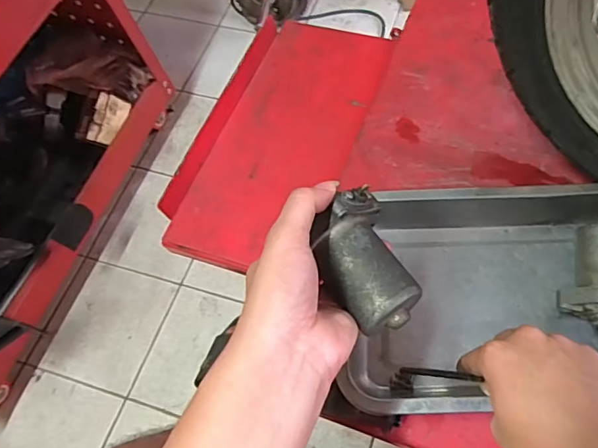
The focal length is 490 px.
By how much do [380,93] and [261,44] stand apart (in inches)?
7.05

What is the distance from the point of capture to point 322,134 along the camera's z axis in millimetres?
598

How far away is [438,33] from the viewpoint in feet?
2.019

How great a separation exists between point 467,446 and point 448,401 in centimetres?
6.2

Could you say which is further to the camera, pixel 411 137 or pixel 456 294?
pixel 411 137

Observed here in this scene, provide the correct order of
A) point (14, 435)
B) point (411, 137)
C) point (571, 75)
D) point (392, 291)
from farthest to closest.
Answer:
point (14, 435) → point (411, 137) → point (571, 75) → point (392, 291)

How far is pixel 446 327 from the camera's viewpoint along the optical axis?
464 millimetres

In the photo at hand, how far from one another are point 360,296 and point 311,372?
0.212 ft

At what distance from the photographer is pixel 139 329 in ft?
2.897

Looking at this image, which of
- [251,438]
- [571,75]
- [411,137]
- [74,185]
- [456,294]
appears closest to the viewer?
[251,438]

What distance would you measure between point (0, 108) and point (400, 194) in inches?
31.41

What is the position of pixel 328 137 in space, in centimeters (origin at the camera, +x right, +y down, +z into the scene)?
(3.9, -10.5, 59.6)

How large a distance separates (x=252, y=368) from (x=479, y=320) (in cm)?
28.5

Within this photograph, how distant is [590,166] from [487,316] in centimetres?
18.3

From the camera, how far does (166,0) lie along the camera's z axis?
1.236m

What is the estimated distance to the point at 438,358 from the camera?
45.0 cm

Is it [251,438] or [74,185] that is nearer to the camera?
[251,438]

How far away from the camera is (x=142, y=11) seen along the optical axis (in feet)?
4.019

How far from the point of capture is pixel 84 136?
929 mm

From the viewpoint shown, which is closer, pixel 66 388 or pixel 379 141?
pixel 379 141

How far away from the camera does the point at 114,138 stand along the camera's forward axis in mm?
936

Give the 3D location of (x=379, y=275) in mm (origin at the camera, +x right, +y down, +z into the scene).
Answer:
(53, 33, 311)

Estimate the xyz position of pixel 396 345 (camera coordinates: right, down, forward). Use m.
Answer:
(0.095, 0.116, 0.459)
